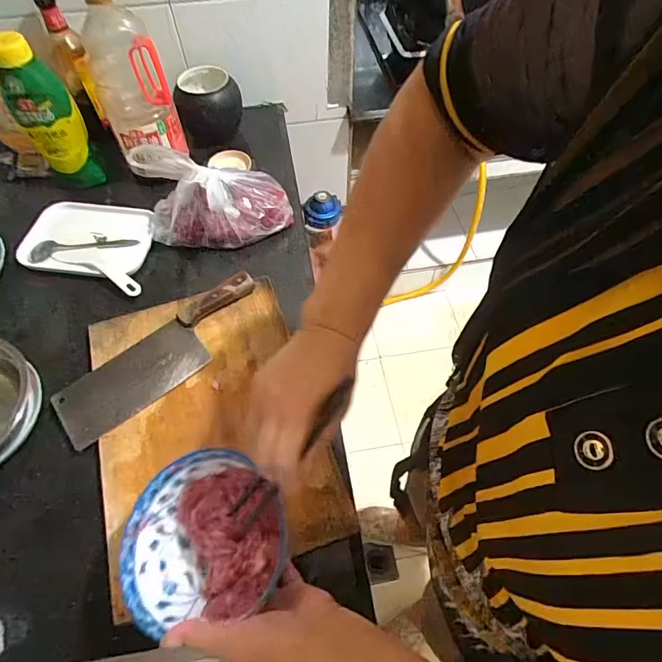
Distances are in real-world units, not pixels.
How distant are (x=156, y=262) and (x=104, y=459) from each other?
309 mm

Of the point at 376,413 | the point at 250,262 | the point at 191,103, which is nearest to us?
the point at 250,262

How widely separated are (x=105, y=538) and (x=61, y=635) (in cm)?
9.0

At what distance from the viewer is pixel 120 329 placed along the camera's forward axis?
0.620 metres

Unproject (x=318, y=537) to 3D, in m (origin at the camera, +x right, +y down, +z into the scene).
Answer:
(-0.013, 0.223, 0.481)

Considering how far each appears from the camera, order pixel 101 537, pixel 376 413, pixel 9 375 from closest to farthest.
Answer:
pixel 101 537
pixel 9 375
pixel 376 413

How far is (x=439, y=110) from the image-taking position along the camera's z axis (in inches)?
12.32

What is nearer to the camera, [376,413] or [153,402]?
[153,402]

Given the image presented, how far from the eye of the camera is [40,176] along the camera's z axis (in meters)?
0.794

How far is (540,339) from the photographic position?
209 millimetres

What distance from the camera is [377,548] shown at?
45.44 inches

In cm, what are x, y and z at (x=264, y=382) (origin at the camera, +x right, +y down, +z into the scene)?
(-5.0, 3.9, 33.6)

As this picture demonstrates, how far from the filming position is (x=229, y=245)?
2.335 ft

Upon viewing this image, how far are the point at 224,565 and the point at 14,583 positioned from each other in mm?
257

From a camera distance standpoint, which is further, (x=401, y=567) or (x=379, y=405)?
(x=379, y=405)

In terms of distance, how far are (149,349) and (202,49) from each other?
0.662 metres

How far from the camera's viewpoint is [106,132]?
2.750ft

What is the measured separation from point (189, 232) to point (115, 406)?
0.287 metres

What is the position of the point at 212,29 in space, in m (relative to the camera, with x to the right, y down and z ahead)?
(-0.222, -0.565, 0.835)

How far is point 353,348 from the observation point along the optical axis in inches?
13.60

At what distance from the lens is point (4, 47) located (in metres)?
0.612

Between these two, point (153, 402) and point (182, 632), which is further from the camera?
point (153, 402)

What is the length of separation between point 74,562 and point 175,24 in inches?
34.09
